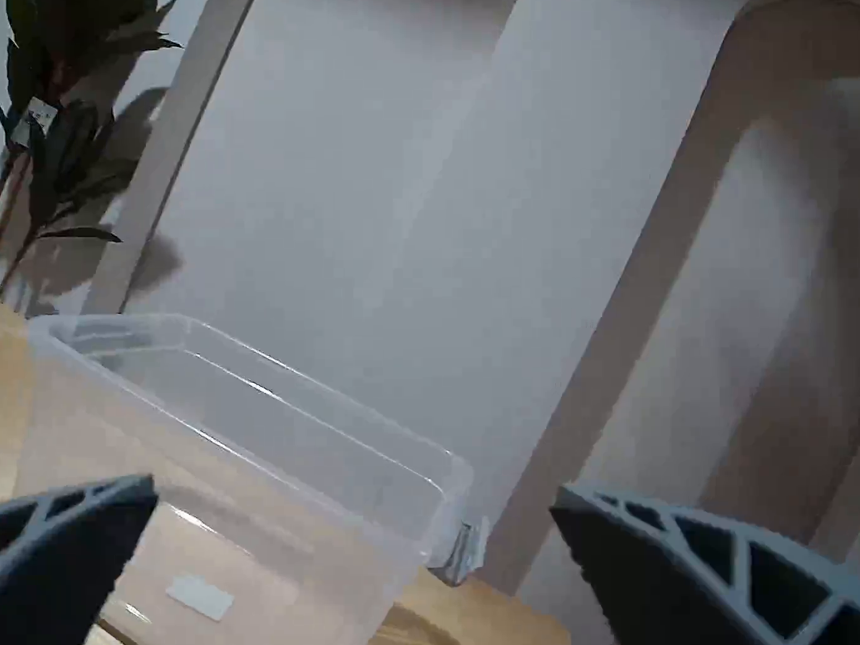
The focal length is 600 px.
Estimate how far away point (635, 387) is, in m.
1.549
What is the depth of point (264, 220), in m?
1.776
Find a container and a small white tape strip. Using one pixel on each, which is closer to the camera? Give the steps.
Container: at (305, 507), depth ≈ 30.2 cm
Small white tape strip: at (190, 588), depth ≈ 33.5 cm
Comparison: 30.2 < 33.5
Closer: container
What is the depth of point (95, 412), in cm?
33.8
